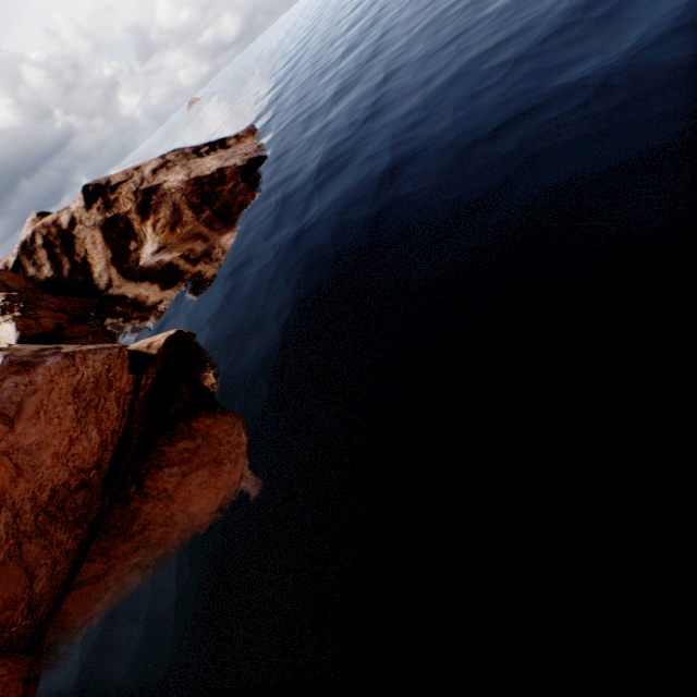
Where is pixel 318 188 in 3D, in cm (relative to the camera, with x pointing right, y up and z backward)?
(-240, 1276, -2788)

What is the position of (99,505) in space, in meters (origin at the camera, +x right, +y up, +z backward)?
(-12.18, -7.70, -17.06)

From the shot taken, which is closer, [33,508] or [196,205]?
[33,508]

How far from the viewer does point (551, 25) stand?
74.2 feet

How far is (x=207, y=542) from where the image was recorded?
43.0 ft

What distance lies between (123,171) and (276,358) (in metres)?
42.2

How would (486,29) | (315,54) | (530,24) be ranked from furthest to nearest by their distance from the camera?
1. (315,54)
2. (486,29)
3. (530,24)

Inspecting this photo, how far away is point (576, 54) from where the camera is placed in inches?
751

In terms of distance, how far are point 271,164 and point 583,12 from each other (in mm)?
29485

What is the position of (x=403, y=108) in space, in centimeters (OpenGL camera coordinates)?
(445, 1941, -2817)

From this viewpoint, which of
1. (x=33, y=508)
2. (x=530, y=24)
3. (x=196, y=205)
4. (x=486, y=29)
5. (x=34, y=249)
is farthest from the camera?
(x=34, y=249)

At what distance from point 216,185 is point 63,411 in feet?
112

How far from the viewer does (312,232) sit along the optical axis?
78.1ft

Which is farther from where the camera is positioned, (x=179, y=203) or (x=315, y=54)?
(x=315, y=54)

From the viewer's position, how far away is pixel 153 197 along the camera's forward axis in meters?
42.1

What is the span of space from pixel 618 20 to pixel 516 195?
1387 centimetres

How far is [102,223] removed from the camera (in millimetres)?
43000

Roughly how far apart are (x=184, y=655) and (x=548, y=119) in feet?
86.7

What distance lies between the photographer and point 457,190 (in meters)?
17.7

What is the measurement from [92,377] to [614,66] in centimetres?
2873

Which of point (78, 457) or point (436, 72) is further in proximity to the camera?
point (436, 72)

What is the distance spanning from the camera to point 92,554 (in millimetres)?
16391

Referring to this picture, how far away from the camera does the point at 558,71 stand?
62.7 feet
